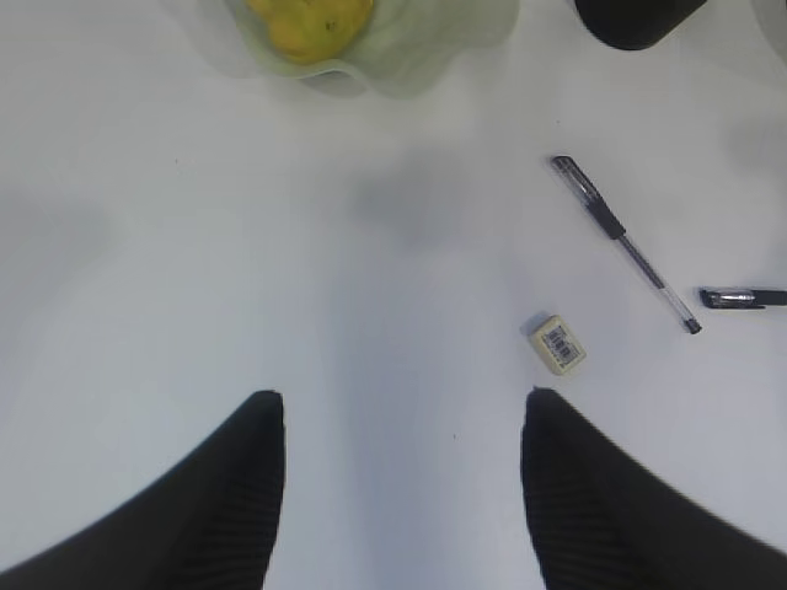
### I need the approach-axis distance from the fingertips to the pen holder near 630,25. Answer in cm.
Approximately 34.3 centimeters

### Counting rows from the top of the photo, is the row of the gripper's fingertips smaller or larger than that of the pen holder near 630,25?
Larger

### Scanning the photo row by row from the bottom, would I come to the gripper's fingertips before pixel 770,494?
No

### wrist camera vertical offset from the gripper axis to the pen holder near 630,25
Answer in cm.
Up by 8.2 centimeters

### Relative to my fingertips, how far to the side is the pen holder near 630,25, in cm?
Right by 15.4 centimeters

